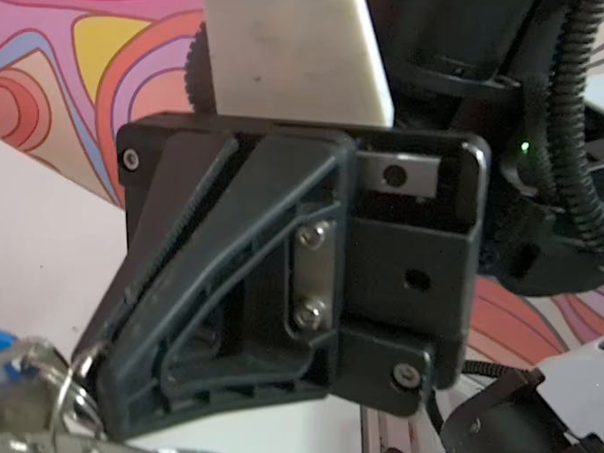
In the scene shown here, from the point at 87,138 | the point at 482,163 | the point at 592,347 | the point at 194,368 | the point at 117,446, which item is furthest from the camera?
the point at 87,138

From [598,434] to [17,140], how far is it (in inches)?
24.95

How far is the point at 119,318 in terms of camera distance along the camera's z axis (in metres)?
0.12

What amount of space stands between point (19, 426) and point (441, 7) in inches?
6.98

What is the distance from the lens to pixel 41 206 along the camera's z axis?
22.42 inches

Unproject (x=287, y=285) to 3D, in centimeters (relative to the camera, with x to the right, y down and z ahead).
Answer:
(-0.5, 1.4, 15.9)

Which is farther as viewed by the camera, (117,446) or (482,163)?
(482,163)

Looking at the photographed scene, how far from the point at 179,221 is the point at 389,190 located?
2.27 inches

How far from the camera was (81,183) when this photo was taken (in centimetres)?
72.5

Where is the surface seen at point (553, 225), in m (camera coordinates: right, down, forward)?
(0.082, -0.001, 0.252)

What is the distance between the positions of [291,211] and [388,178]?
0.03m

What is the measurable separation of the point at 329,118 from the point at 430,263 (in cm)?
4.4

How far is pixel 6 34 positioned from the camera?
65.9 cm

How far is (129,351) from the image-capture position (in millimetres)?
113

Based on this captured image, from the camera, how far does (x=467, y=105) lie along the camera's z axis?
232 millimetres

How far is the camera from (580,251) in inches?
10.34

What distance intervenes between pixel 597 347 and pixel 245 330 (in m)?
0.32

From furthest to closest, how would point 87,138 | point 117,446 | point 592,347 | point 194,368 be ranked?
point 87,138 → point 592,347 → point 194,368 → point 117,446

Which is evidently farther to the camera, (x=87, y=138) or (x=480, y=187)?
(x=87, y=138)

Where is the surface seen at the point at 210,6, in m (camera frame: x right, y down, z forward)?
(-0.024, -0.055, 0.159)

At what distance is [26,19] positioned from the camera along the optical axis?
0.65 meters

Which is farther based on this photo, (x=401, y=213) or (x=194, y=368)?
(x=401, y=213)

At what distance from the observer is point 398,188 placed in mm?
169
